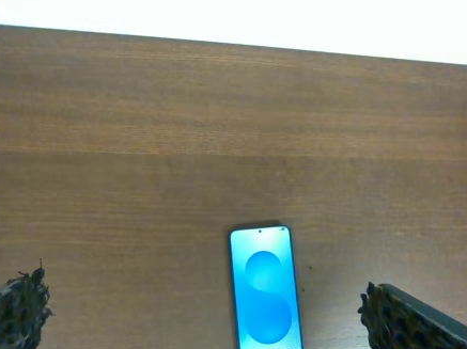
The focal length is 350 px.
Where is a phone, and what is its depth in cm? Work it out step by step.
Location: (264, 272)
Endpoints: (234, 300), (296, 294)
Apparent size = √((296 − 234)² + (300 − 294)²) = 62 px
Physical size ≈ 7.3 cm
Distance from the camera = focal length × physical size / apparent size = 350 × 7.3 / 62 = 41.2 cm
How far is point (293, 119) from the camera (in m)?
0.45
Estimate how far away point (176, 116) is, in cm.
42.0
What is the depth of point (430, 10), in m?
0.40
